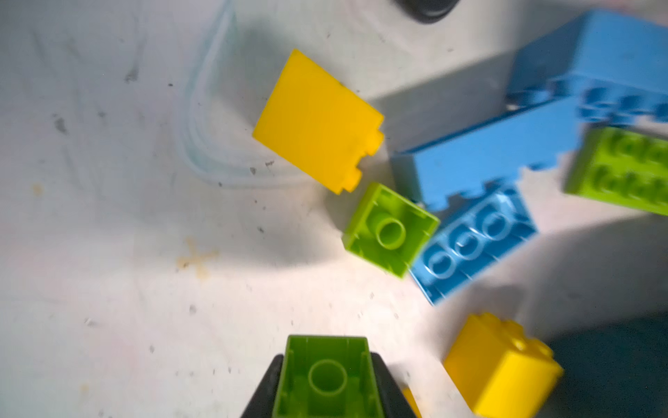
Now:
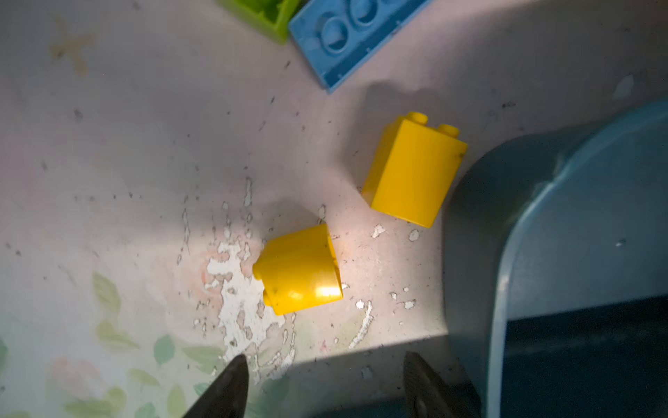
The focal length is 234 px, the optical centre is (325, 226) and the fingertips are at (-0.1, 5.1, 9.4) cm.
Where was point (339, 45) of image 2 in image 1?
[442, 268]
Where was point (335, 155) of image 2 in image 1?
[424, 335]
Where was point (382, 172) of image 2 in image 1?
[486, 387]
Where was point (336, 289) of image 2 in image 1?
out of view
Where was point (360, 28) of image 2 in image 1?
[460, 258]
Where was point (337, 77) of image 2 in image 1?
[439, 294]
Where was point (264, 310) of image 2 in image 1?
out of view
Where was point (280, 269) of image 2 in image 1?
out of view
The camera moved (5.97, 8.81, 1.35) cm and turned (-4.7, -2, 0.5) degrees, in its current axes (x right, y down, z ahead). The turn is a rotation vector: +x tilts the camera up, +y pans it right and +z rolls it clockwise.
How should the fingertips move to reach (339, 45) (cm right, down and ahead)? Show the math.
Match in image 1: (442, 268)
Lens distortion: small
Without the rotation = (442, 268) rotated by (4.7, 2, -0.5) degrees = (451, 248)
Disparity in y = 248 - 45 = 203 px
Pixels from centre = 248 - 226 = 22 px
Depth = (focal length · move down - pixels from centre · move ahead) / disparity = (234 · 8.81 - 22 · 1.35) / 203 = (2061.54 - 29.7) / 203 = 2031.84 / 203 = 10.0 cm
Right of the camera ≈ 0.6 cm
Down from the camera ≈ -7.3 cm
Offset = (right, down, depth) - fingertips = (0.6, -7.3, 10.0) - (-0.1, 5.1, 9.4) = (0.7, -12.4, 0.6) cm
Between the fingers? no
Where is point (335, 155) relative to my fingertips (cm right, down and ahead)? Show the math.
Match in image 1: (424, 335)
Lens distortion: small, but non-square pixels can throw off triangulation
Estimated depth ≈ 13.3 cm
Right of the camera ≈ 0.5 cm
Down from the camera ≈ -3.8 cm
Offset = (right, down, depth) - fingertips = (0.5, -3.8, 13.3) - (-0.1, 5.1, 9.4) = (0.6, -8.9, 3.9) cm
Between the fingers? no
